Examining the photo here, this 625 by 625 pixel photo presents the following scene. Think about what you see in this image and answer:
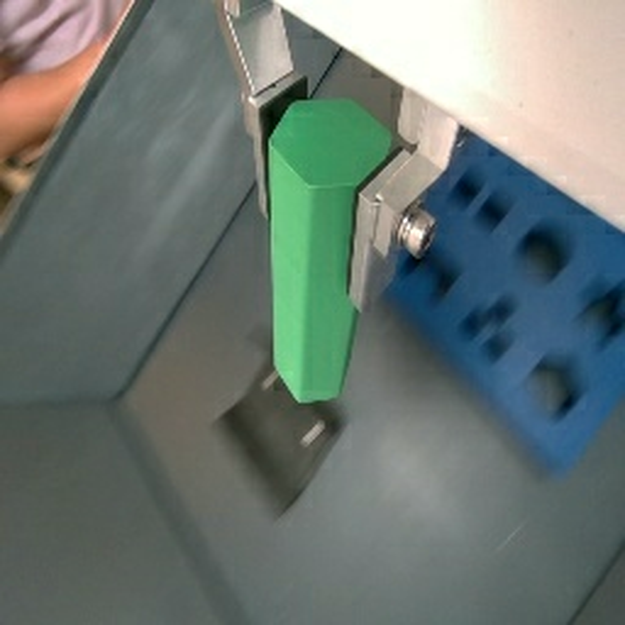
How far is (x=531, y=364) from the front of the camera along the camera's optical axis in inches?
14.07

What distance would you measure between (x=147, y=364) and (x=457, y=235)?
0.446 meters

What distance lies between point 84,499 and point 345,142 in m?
0.528

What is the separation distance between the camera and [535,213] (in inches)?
14.84

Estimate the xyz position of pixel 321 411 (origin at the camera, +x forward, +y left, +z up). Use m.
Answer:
(0.457, -0.019, -0.089)

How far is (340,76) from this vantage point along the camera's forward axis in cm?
53.6

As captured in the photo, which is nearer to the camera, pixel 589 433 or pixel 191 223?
pixel 589 433

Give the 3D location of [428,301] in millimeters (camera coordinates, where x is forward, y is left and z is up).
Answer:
(398, -129, 9)

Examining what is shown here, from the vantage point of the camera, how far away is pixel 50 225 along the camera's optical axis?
1.635 feet

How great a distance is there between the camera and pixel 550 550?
0.370 m

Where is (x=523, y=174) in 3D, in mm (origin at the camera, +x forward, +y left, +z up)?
(386, -223, 106)

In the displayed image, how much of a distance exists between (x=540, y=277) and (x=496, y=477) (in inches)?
6.40

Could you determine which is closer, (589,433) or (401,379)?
(589,433)

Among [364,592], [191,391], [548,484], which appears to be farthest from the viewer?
[191,391]

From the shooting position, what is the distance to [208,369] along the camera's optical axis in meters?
0.532

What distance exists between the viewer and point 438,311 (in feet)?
1.290

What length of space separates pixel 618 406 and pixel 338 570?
31.6 centimetres

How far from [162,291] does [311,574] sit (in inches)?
13.70

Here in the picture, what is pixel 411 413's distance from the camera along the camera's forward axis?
0.433m

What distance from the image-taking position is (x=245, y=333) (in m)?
0.522

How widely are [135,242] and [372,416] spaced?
1.194 ft

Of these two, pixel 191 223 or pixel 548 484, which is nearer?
pixel 548 484

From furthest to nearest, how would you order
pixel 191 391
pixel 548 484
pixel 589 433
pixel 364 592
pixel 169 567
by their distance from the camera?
pixel 191 391
pixel 169 567
pixel 364 592
pixel 548 484
pixel 589 433
